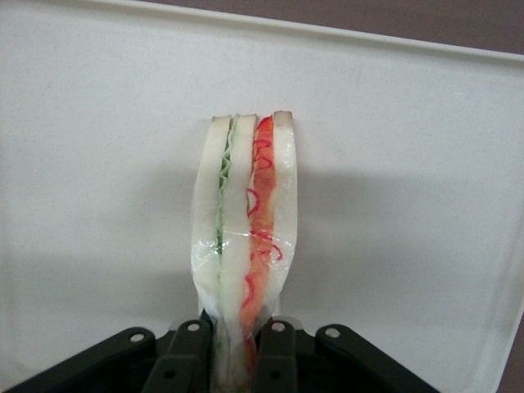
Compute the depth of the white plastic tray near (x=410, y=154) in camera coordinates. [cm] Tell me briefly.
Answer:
20.5 cm.
